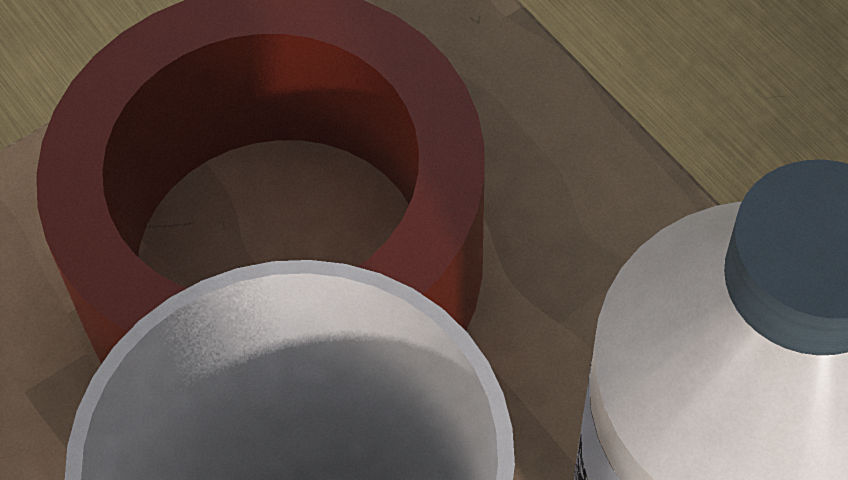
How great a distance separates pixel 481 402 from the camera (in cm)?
30.9

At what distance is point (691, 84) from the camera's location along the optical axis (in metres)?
1.229

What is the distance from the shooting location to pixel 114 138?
1.327 feet

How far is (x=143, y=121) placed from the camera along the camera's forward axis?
417 mm

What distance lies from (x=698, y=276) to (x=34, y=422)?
0.196 m

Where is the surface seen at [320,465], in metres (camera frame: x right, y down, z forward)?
(-0.024, 0.051, 0.377)

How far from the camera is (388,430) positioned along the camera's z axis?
1.169 feet

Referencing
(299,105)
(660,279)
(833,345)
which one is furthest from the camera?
(299,105)

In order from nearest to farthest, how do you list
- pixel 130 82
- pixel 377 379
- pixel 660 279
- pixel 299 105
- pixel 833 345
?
pixel 833 345 → pixel 660 279 → pixel 377 379 → pixel 130 82 → pixel 299 105

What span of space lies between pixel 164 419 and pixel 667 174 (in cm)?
17.4

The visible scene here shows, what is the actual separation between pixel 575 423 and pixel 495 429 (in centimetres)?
11.4

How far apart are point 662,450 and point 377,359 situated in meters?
0.069

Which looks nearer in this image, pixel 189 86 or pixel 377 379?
pixel 377 379

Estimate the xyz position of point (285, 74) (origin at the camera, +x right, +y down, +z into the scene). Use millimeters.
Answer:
(-36, -43, 430)

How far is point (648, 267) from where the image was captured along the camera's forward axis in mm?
308

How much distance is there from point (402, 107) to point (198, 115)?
0.061 metres

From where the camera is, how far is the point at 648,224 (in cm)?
44.1

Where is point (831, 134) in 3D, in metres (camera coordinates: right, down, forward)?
(0.297, -0.077, 1.204)

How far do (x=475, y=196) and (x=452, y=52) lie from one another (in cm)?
9.2

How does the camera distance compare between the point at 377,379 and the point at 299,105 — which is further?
the point at 299,105

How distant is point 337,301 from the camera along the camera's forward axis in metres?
0.324

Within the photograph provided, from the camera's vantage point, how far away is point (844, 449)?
0.928 ft

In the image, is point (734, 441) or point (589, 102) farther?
point (589, 102)
